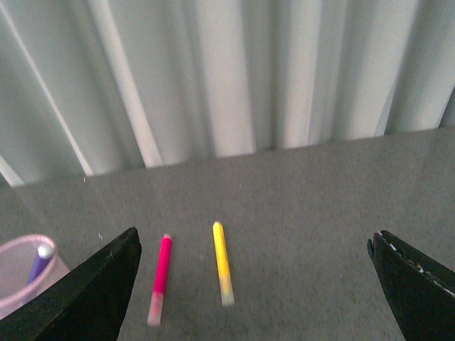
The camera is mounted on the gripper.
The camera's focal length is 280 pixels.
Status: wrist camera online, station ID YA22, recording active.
(1) The pink pen near x=160, y=273 — left of the gripper or not? Yes or no?
Solution: yes
(2) Where does the pink pen near x=160, y=273 lie vertically with respect to the gripper's line of approach, according to the wrist camera? Reply in plain English.
Solution: In the tool frame, the up-or-down offset from the tool line to the pink pen near x=160, y=273 is 25.1 cm down.
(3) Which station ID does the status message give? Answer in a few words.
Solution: Station ID YA22
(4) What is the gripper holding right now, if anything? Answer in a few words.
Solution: Nothing, it's empty.
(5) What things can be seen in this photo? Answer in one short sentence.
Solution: A pale pink cup with a purple-blue item in it, a pink marker and a yellow marker are in view, with a pale curtain behind.
(6) What's the fingertip-to-target distance if the target is the yellow marker near x=222, y=261? Reply in plain English.
Solution: The gap from the gripper tips to the yellow marker near x=222, y=261 is around 31.7 cm.
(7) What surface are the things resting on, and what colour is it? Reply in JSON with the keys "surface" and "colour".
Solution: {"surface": "flat tabletop-like surface", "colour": "dark grey"}
(8) Tell me the distance from the camera to the cup near x=24, y=273. Reply in plain English.
Solution: The photo places the cup near x=24, y=273 at a depth of 34.8 cm.
